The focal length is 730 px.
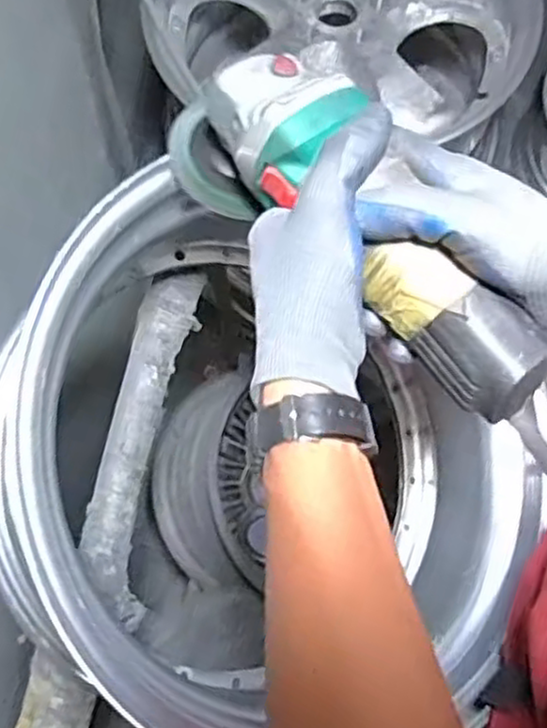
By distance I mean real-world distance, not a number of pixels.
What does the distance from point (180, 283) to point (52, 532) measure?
0.298 metres

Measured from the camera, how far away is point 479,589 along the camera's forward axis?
54.7 centimetres

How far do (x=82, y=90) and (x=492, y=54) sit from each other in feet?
1.678

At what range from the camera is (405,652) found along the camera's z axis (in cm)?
29.7

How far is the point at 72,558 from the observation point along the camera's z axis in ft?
1.387

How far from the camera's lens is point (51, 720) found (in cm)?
52.9

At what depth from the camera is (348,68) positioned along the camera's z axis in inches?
33.58

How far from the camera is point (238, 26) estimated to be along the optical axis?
1.092 meters

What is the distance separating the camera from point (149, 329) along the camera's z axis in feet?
2.079

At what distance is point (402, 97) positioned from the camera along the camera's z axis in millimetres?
849

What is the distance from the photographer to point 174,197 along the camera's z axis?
48.1 centimetres

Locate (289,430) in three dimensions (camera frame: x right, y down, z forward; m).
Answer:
(0.006, 0.030, 0.328)

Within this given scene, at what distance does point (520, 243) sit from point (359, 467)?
0.426 ft

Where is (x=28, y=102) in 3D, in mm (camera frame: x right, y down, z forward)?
(-262, -278, 763)

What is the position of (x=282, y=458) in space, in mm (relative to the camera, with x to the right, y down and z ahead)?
(3, 42, 325)

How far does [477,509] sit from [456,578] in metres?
0.060
